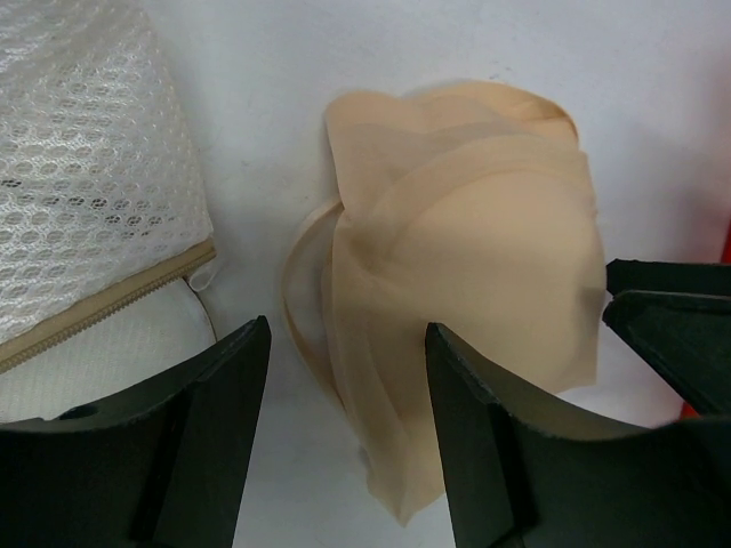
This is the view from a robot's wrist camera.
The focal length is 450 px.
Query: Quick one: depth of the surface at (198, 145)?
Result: 15.9 cm
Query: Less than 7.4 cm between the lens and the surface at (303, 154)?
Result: no
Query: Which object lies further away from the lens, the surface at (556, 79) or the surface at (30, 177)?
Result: the surface at (556, 79)
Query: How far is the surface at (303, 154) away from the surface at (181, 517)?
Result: 13.2 cm
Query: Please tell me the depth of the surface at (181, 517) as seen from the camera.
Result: 8.2 cm
